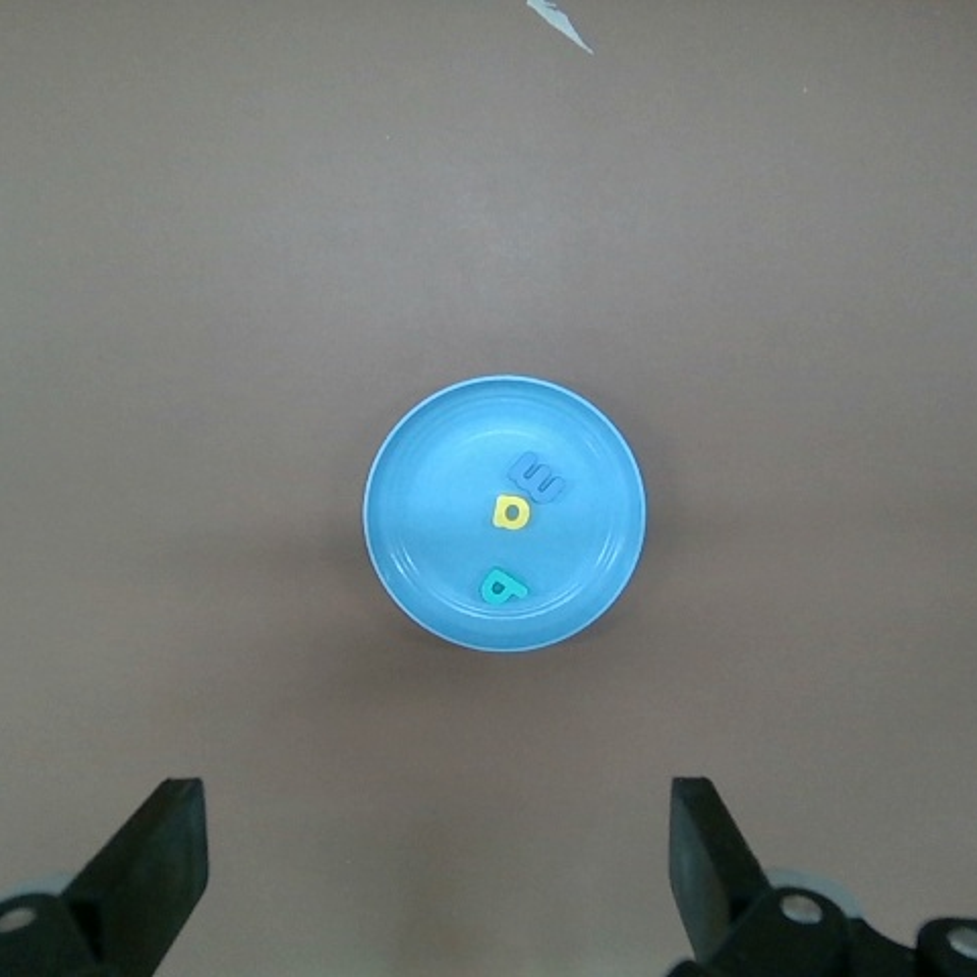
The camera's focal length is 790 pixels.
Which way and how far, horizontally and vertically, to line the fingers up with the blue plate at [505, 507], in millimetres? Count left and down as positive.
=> (-20, -19)
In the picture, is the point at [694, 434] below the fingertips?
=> no
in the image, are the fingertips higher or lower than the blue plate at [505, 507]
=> lower
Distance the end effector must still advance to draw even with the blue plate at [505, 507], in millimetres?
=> 410
